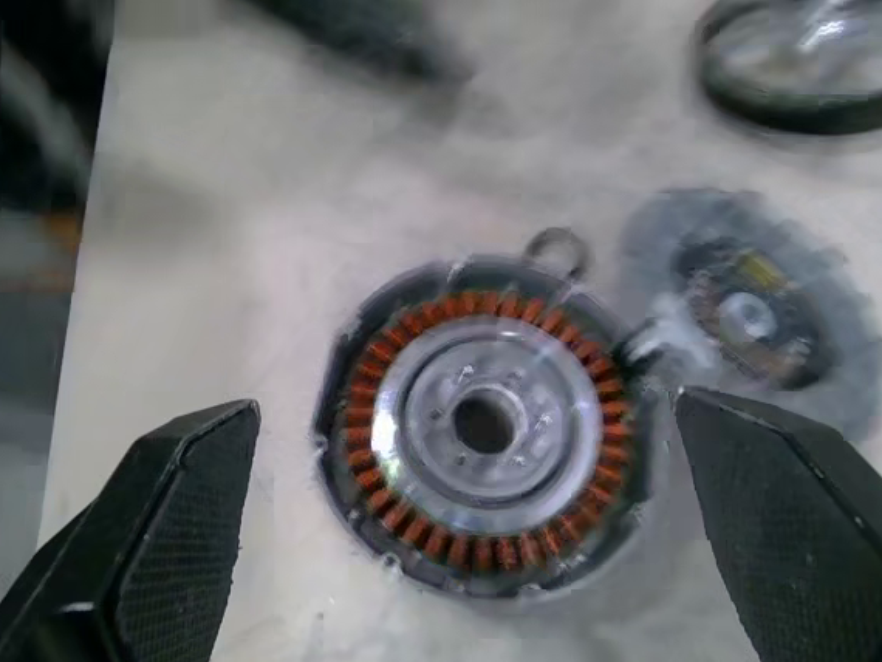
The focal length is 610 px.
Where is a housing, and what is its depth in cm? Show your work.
Location: (486, 421)
Endpoints: (440, 263), (536, 594)
Span in pixels = √((536 − 440)² + (594 − 263)²) = 345 px
Physical span ≈ 10.3 cm
Depth = focal length × physical span / span in pixels = 610 × 10.3 / 345 = 18.2 cm
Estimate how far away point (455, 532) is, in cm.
16.4
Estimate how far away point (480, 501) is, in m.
0.166
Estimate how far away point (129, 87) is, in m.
0.240
